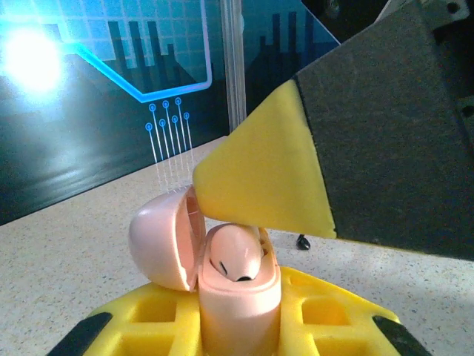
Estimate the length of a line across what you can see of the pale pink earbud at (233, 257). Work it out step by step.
True span: about 1.3 cm
Edges: (231, 279), (238, 225)
Apparent span = sqrt((238 - 231)^2 + (279 - 225)^2) = 54 px
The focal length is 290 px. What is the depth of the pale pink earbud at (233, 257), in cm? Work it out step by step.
Depth = focal length * true span / apparent span = 290 * 1.3 / 54 = 7.0 cm
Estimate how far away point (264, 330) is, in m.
0.063
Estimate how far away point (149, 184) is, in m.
0.571
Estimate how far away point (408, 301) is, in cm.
28.3
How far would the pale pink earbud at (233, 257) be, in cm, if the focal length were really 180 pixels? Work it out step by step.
Depth = focal length * true span / apparent span = 180 * 1.3 / 54 = 4.3 cm
